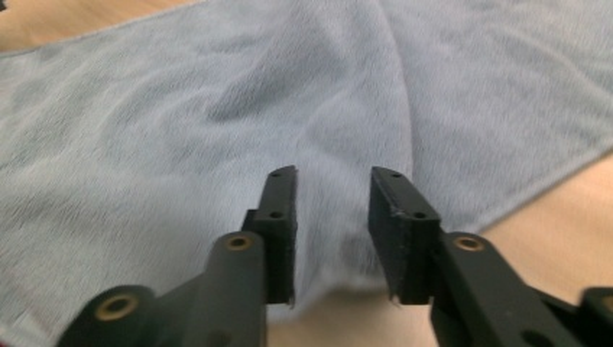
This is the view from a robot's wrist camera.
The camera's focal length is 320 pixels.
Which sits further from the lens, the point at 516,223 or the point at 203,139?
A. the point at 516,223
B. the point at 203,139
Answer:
B
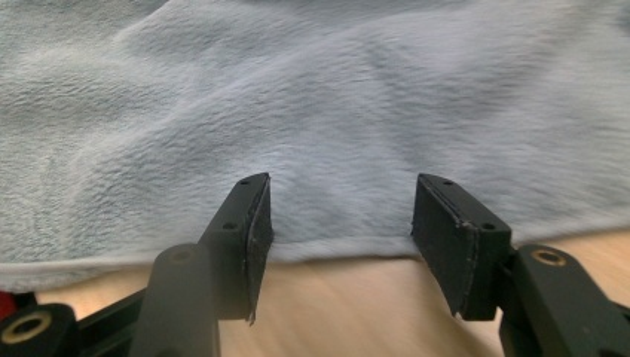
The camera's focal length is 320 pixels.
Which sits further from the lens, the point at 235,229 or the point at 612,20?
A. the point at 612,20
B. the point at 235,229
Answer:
A
